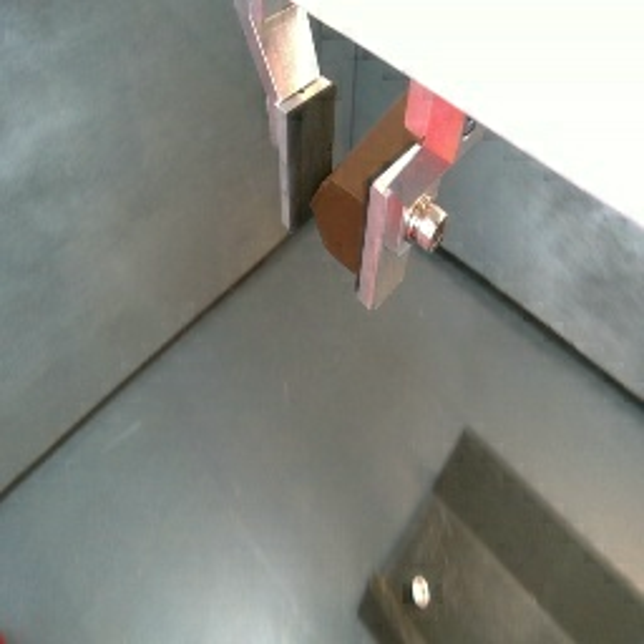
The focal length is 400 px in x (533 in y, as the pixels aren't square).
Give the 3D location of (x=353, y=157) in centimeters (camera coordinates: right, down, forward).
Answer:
(1.4, -4.6, 14.5)

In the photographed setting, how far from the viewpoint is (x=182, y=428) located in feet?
0.96

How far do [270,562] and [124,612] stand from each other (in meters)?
0.09

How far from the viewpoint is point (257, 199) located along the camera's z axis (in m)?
0.36

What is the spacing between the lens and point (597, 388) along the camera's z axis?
30.3cm

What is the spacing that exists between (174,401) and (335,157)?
0.23 metres

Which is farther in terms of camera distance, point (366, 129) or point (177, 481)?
point (366, 129)

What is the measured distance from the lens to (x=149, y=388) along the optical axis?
310 millimetres

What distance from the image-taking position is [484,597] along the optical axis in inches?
9.16

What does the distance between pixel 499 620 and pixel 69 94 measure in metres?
0.38

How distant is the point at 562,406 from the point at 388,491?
14.5 cm

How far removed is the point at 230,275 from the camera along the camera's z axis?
346mm

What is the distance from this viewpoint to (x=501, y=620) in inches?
8.93

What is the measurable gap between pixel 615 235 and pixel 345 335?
0.697 feet

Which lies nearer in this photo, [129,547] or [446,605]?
[446,605]

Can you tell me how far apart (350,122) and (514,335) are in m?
0.22

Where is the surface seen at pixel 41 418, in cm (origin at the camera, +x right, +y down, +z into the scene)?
(-19.4, 5.0, 27.8)

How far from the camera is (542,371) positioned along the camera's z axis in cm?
31.1

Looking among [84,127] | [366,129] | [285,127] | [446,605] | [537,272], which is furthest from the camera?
[366,129]

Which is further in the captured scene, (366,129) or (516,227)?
(366,129)

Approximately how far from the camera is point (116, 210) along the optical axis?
11.72 inches

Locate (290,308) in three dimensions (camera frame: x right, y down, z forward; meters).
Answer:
(-0.021, -0.011, 0.344)

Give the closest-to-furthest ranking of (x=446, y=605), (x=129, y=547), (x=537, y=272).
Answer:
(x=446, y=605) < (x=129, y=547) < (x=537, y=272)
